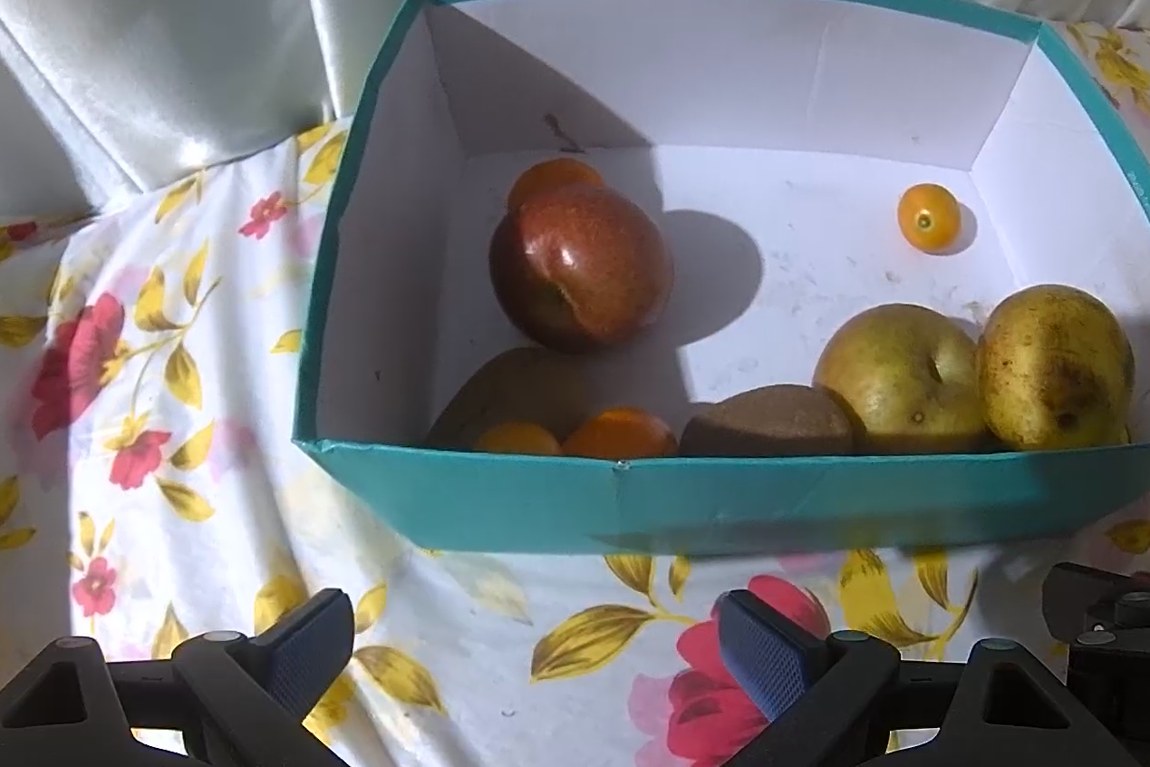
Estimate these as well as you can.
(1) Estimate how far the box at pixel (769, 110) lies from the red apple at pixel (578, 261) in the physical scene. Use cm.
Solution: about 14.9 centimeters
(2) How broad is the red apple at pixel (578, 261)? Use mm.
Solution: about 64 millimeters
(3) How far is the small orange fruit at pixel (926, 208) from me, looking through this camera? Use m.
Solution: about 0.257 meters
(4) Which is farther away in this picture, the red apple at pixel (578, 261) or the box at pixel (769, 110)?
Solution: the box
